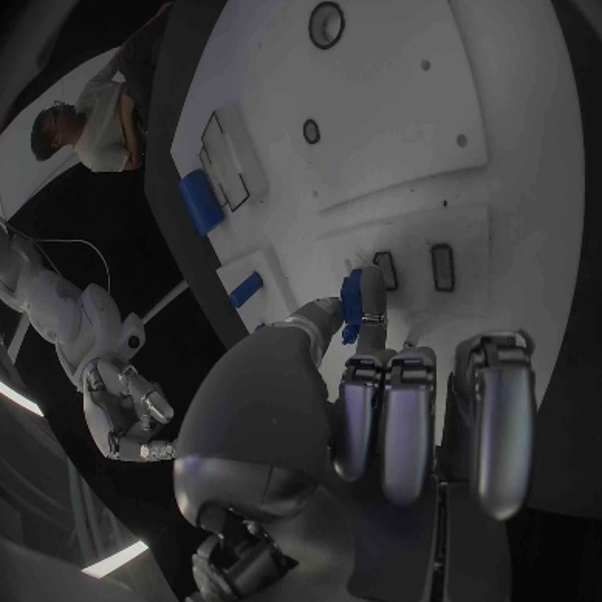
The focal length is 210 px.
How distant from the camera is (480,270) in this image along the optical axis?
0.081 meters

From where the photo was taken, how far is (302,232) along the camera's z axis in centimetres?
17.1

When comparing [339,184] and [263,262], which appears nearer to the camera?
[339,184]

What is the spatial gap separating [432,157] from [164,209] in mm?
578

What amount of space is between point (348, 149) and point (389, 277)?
66 millimetres

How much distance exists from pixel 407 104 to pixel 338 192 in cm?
5.8

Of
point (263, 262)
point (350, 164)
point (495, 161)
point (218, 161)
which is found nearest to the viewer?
point (495, 161)

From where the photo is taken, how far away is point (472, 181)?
73 millimetres

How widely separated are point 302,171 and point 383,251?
2.64 inches

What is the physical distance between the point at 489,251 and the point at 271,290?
192mm

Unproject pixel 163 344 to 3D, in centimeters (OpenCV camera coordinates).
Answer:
(-76.2, 17.0, 102.8)

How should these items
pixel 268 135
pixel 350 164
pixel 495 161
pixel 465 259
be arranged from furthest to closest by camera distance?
pixel 268 135 > pixel 350 164 > pixel 465 259 > pixel 495 161

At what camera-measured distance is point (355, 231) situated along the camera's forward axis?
0.128 metres

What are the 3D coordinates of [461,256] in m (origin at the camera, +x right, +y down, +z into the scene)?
(0.080, -0.020, 0.086)

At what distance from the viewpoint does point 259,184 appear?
16.7cm

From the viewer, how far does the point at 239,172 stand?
15.9cm

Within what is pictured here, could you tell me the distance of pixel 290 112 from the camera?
11.6 centimetres

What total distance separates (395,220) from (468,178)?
0.043 metres

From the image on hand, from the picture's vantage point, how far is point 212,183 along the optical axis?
8.52 inches

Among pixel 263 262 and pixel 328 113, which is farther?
pixel 263 262

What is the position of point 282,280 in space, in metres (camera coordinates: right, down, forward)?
(-0.019, -0.016, 0.215)

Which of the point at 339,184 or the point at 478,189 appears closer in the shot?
the point at 478,189

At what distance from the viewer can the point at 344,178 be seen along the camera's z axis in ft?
0.376
